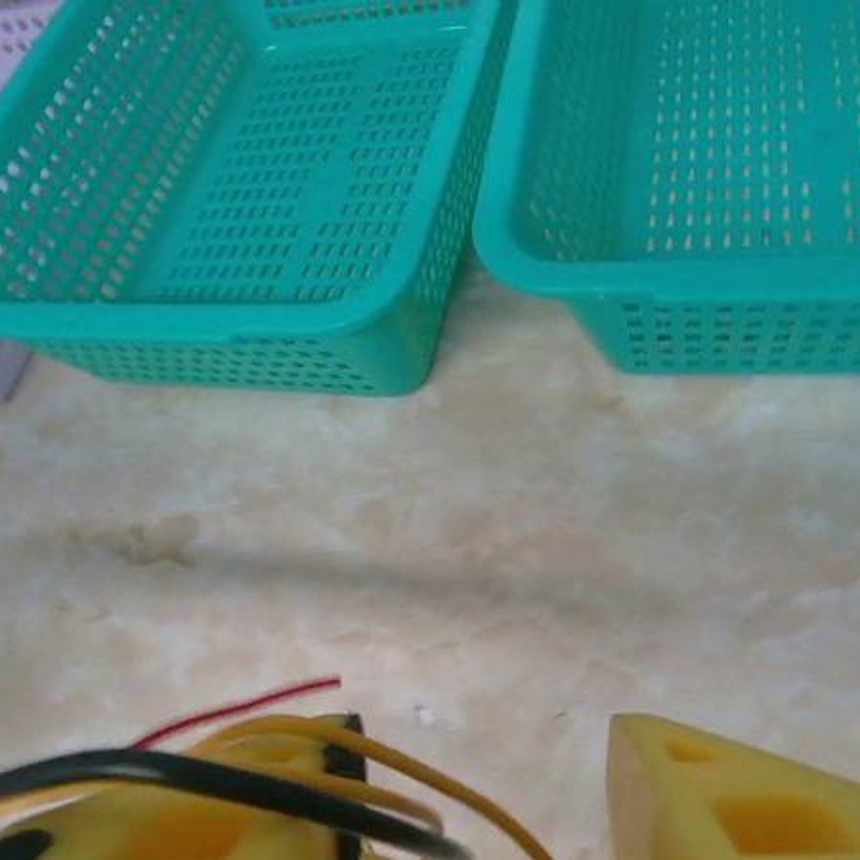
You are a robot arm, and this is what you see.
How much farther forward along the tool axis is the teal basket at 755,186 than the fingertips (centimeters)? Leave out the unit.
32.2
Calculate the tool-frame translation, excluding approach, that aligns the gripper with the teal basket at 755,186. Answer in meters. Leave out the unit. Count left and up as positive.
[-0.135, 0.037]
